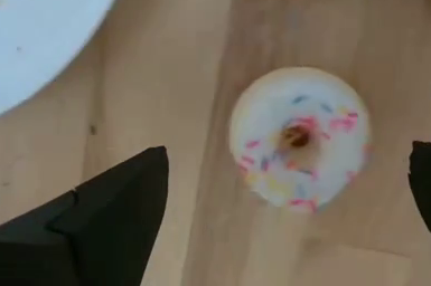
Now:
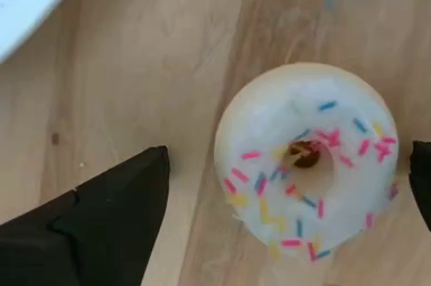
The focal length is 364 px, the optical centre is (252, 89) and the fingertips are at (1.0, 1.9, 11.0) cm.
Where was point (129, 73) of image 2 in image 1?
[147, 81]
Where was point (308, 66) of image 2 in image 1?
[293, 70]
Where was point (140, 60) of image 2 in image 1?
[155, 71]
